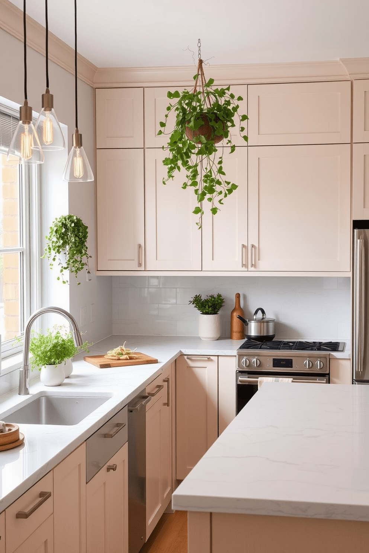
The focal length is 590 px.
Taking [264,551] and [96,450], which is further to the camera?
[96,450]

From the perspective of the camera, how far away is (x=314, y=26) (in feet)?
10.1

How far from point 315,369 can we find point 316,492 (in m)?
2.34

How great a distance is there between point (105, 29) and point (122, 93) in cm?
81

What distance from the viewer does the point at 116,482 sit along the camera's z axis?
2.56 meters

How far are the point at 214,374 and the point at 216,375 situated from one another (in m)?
0.01

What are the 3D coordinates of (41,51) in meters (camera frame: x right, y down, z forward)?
(-0.75, -1.19, 3.09)

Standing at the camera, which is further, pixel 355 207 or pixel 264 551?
pixel 355 207

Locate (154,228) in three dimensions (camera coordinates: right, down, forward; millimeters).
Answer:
(-204, -322, 3947)

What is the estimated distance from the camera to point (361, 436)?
5.73 ft

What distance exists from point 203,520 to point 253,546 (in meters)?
0.13

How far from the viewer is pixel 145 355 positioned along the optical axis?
11.6 ft

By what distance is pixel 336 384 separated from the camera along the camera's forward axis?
2402mm

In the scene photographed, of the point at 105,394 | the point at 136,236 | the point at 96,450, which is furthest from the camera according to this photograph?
the point at 136,236

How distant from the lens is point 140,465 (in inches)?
115

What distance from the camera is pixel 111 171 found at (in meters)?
3.98

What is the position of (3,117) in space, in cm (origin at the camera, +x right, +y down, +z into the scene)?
(-91, -80, 293)

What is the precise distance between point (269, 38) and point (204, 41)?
36 cm

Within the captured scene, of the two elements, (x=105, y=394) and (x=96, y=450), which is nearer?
(x=96, y=450)

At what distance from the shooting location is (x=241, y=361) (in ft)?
12.0

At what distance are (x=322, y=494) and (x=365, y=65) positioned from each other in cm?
304

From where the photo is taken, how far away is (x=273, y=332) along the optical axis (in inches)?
157

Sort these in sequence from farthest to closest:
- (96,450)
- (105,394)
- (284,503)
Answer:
1. (105,394)
2. (96,450)
3. (284,503)
